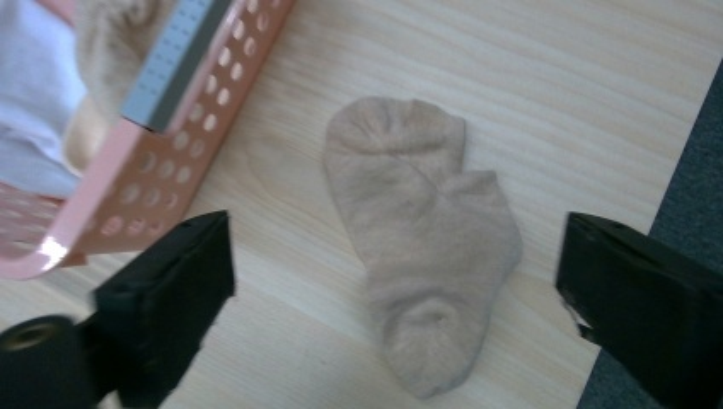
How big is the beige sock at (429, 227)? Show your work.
True size ≈ 14.6 cm
Endpoints: (388, 100), (474, 362)
Apparent size = √((474 − 388)² + (362 − 100)²) = 276 px
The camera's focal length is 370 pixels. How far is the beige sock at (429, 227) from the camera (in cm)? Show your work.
Depth = focal length × true size / apparent size = 370 × 14.6 / 276 = 19.6 cm
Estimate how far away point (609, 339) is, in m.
0.077
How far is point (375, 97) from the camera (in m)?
0.207
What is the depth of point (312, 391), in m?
0.193
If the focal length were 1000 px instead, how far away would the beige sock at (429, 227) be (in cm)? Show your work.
Depth = focal length × true size / apparent size = 1000 × 14.6 / 276 = 52.9 cm
